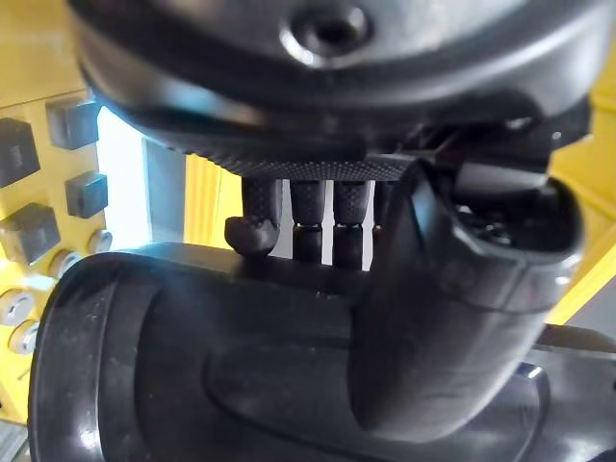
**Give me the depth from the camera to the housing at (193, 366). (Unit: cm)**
11.6

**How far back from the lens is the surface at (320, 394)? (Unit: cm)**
11.2

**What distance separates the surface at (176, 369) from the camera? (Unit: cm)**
11.8

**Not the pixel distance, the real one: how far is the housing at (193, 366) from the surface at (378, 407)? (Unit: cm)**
7.6

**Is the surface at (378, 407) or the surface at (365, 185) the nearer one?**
surface at (378, 407)

